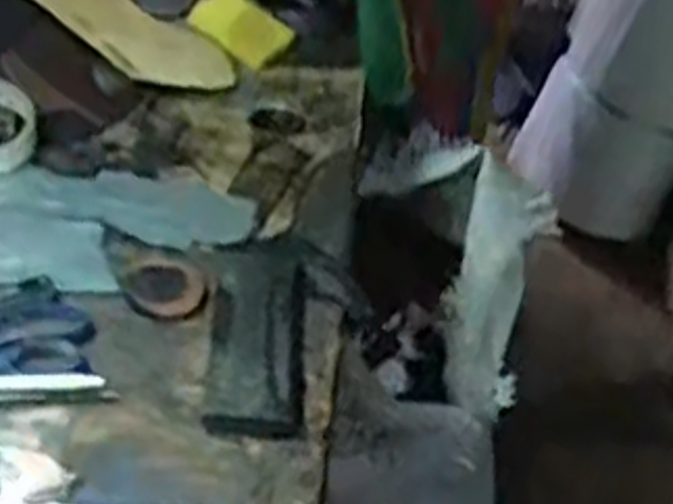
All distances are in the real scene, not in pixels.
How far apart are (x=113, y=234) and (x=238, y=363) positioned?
168 millimetres

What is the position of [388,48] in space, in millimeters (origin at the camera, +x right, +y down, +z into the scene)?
(46, -181, 1136)

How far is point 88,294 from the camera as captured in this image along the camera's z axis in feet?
2.661

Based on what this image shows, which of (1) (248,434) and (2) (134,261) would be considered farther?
(2) (134,261)

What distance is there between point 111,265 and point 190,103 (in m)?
0.243

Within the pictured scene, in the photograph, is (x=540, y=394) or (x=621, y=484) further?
(x=540, y=394)

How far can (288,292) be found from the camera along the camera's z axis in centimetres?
82.5

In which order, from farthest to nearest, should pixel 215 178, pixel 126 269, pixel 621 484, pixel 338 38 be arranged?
1. pixel 621 484
2. pixel 338 38
3. pixel 215 178
4. pixel 126 269

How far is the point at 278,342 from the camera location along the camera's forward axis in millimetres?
787

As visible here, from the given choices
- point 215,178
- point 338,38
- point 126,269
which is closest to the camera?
point 126,269

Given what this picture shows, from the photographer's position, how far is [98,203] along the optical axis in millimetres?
915

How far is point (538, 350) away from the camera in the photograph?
80.56 inches

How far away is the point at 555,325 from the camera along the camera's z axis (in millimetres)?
2016

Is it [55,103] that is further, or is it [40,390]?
[55,103]

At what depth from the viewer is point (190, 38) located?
3.539 ft

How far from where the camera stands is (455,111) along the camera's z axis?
123.3 cm

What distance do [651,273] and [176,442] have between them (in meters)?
1.521

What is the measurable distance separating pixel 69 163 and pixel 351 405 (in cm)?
29.3

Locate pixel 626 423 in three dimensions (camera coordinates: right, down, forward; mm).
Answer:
(466, 276, 2059)

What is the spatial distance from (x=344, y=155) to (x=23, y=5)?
0.964 ft

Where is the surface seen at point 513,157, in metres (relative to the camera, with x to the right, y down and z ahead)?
(0.366, -0.196, 2.638)

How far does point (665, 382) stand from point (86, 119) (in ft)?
4.097

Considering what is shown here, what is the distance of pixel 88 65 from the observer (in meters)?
1.040
